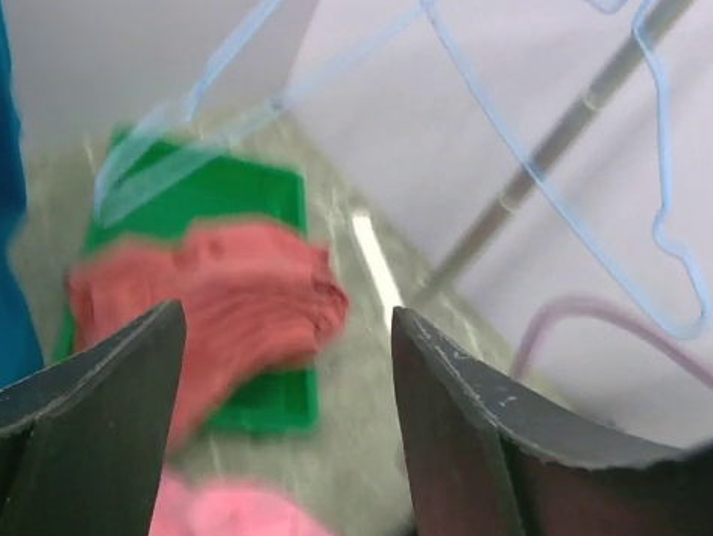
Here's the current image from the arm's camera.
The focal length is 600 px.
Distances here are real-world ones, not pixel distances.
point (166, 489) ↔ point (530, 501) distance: 20 inches
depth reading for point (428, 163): 34 inches
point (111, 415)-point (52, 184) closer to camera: point (111, 415)
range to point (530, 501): 2 inches
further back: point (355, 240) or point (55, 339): point (355, 240)
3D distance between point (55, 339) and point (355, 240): 16 inches
